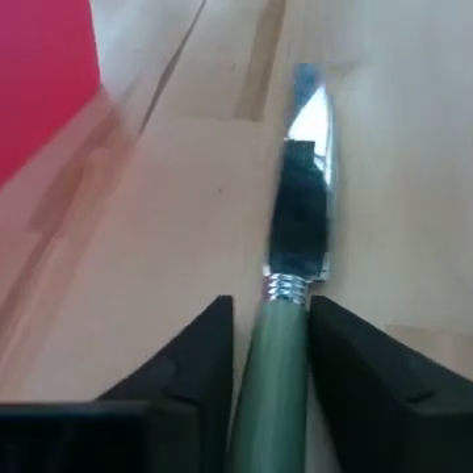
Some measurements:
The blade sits eleven centimetres from the camera.
